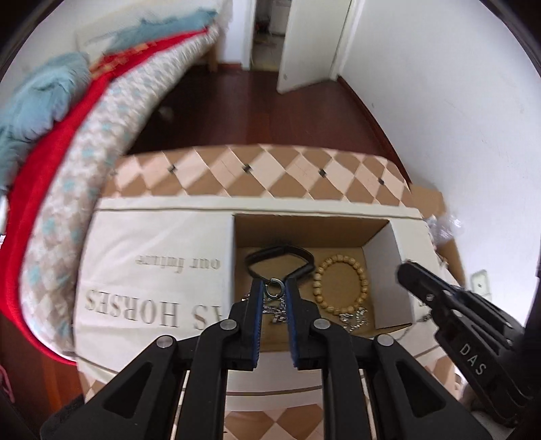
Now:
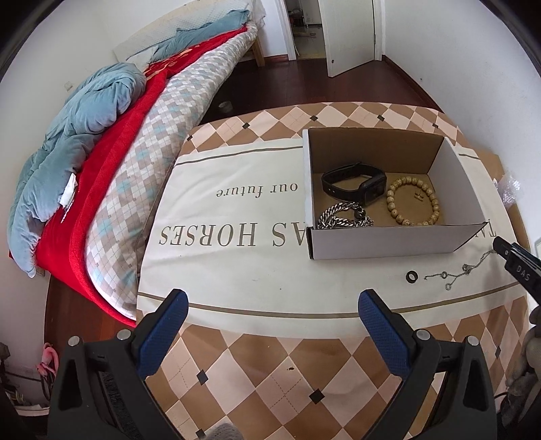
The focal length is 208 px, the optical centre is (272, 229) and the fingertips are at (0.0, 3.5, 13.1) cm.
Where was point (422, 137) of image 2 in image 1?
[362, 222]
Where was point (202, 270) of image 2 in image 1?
[129, 345]
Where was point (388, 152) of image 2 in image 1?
[321, 234]
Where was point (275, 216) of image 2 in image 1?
[196, 297]
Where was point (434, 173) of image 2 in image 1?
[369, 250]
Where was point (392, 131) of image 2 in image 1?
[327, 217]
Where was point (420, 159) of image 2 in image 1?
[355, 237]
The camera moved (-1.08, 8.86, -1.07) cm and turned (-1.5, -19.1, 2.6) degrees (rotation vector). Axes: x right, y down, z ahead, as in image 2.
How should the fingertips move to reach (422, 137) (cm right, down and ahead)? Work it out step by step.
Same point in image 1: (362, 222)
Lens distortion: too large to triangulate
Depth by eye: about 17.8 cm
Right of the camera: about 17.5 cm
Down from the camera: about -10.8 cm
Offset = (right, down, depth) - fingertips = (17.5, -10.8, 17.8) - (0.0, 3.5, 13.1) = (17.5, -14.3, 4.7) cm
Would the fingertips close on that exact spot? no
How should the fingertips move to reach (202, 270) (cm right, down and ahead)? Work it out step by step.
Same point in image 1: (129, 345)
Lens distortion: too large to triangulate
Depth by eye: about 23.1 cm
Right of the camera: about -8.2 cm
Down from the camera: about 4.7 cm
Offset = (right, down, depth) - fingertips = (-8.2, 4.7, 23.1) - (0.0, 3.5, 13.1) = (-8.2, 1.2, 10.0) cm
Would the fingertips close on that exact spot? no
